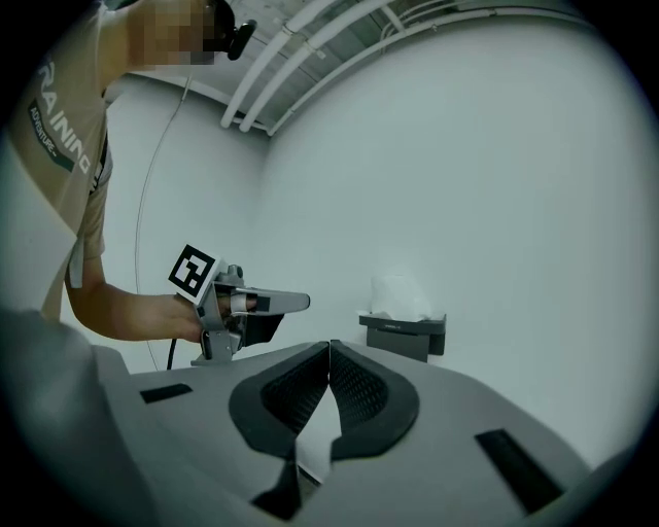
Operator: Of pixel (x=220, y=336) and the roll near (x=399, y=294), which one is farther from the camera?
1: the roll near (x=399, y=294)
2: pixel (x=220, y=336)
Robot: 1
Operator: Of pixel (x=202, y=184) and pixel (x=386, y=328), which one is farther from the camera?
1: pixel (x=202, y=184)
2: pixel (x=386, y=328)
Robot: 1
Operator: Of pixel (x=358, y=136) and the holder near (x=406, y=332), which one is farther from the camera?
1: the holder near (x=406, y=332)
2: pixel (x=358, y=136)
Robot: 2
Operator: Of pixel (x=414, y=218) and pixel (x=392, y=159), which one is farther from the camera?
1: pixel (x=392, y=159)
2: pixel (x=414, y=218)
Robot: 1
